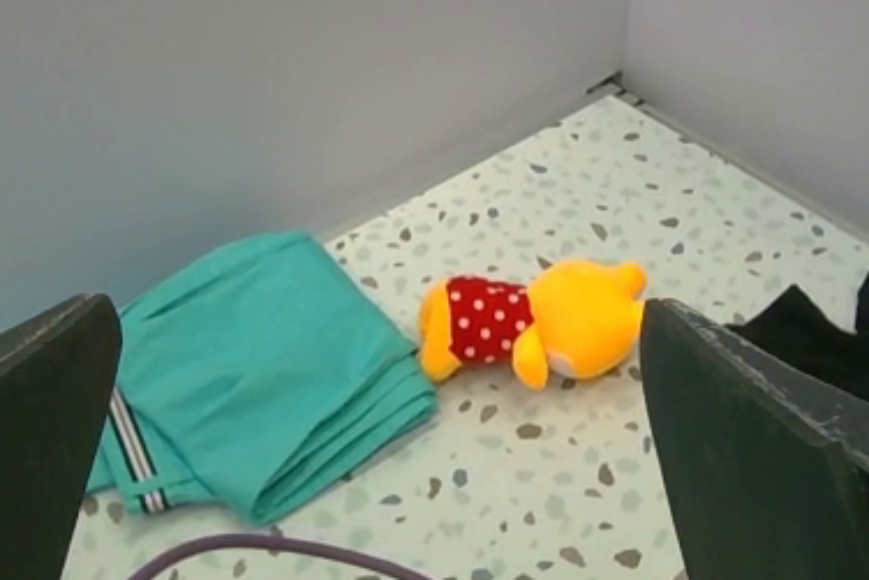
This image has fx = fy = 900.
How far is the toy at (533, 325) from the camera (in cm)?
75.3
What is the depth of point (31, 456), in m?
0.12
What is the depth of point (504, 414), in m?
0.76
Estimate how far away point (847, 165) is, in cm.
93.9
